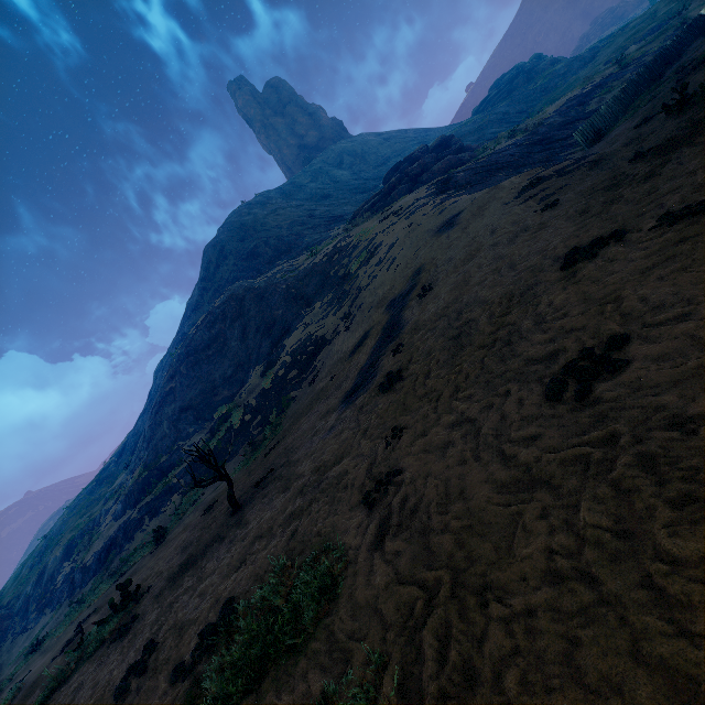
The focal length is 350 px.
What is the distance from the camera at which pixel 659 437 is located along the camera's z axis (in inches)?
75.5

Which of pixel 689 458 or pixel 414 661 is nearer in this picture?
pixel 689 458

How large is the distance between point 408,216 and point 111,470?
42.2 metres

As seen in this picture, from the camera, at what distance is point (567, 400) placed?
2.74 m

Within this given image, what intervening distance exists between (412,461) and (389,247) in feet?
48.3

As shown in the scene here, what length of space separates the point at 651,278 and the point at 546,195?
7.63 m

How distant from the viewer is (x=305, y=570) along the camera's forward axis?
3.43m

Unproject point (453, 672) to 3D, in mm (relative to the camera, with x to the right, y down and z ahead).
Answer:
(486, 1543, 1700)

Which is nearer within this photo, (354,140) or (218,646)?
(218,646)

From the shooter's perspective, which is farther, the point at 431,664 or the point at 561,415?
the point at 561,415

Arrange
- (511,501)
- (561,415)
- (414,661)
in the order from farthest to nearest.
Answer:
(561,415)
(511,501)
(414,661)

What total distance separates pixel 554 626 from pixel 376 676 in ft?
3.63

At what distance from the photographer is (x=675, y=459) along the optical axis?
1.74 m

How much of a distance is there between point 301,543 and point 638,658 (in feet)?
11.8

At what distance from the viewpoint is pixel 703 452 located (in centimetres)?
170

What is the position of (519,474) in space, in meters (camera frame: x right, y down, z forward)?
(1.18, 0.86, 2.49)

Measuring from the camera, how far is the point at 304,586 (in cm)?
310

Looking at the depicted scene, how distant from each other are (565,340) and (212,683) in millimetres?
4456

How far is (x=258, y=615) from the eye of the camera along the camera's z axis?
139 inches

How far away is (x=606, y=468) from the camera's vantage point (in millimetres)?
2014

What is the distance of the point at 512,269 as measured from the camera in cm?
689

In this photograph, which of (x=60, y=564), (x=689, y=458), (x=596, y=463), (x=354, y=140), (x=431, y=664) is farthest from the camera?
(x=354, y=140)

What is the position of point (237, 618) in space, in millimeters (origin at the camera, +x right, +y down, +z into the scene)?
(-1207, 2790, 3697)
